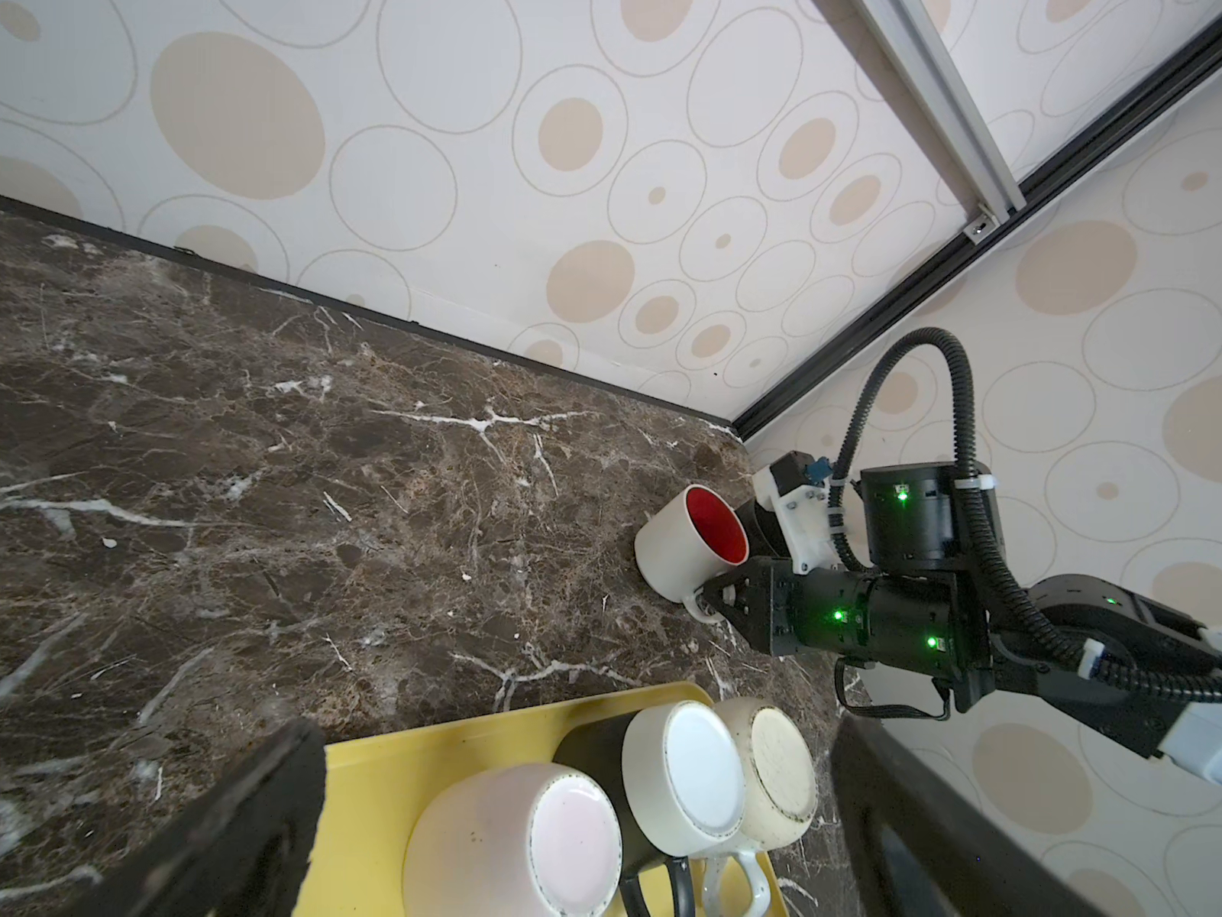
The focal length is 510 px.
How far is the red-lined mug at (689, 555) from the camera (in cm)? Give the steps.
True size ≈ 11.0 cm
Edge pixels: (664, 596), (724, 501)
Size in the image = sqrt((724 - 664)^2 + (596 - 501)^2) = 112 px
Depth = focal length * true size / size in the image = 510 * 11.0 / 112 = 50.1 cm
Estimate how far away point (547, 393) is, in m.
0.585
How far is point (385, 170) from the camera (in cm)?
42.8
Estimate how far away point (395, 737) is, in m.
0.292
